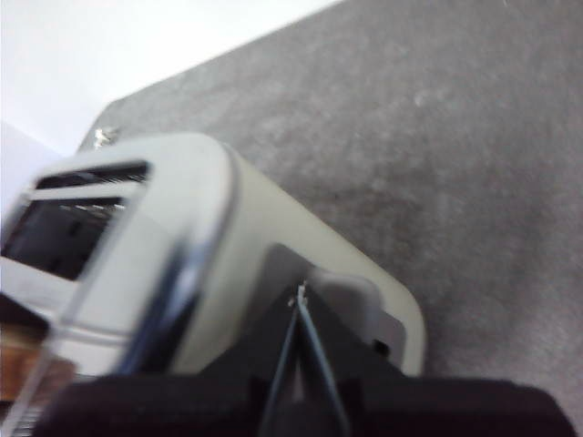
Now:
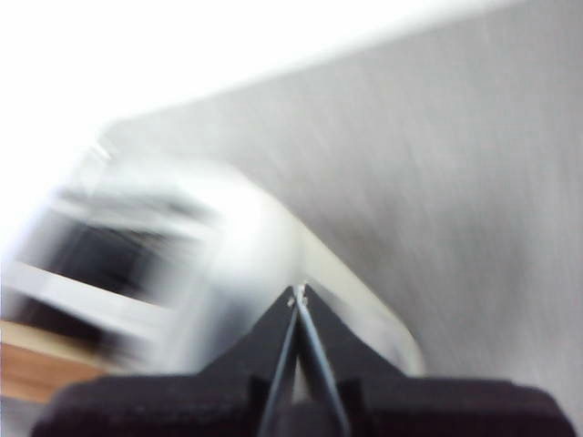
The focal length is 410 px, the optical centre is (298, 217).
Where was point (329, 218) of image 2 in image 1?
[328, 186]
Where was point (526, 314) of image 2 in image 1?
[551, 283]
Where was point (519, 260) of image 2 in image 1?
[541, 222]
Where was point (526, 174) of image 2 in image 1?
[547, 122]
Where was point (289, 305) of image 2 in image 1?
on the gripper
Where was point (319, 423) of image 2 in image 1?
on the gripper
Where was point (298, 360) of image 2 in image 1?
on the gripper
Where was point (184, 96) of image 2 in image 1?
[178, 67]
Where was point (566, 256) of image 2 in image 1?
out of view
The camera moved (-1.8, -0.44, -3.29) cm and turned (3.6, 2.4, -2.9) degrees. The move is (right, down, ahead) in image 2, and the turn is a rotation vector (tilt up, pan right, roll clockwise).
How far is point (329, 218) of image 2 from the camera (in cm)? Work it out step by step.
Same point in image 1: (328, 186)
Lens distortion: small
Without the rotation = (328, 186) rotated by (-3.6, -2.4, 2.9) degrees = (312, 213)
Parallax in x = 312 - 329 = -17 px
Pixels from centre = 312 - 298 = 14 px
Depth = (focal length × move right - pixels from centre × move ahead) / parallax = (410 × (-1.8) - 14 × (-3.29)) / (-17) = (-738 - (-46.06)) / (-17) = -691.94 / (-17) = 40.7 cm
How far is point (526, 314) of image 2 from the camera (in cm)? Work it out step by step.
Same point in image 1: (551, 283)
Lens distortion: small
Without the rotation = (551, 283) rotated by (-3.6, -2.4, 2.9) degrees = (527, 320)
Parallax in y = 320 - 314 = 6 px, too small to triangulate
Depth ≈ 26.2 cm
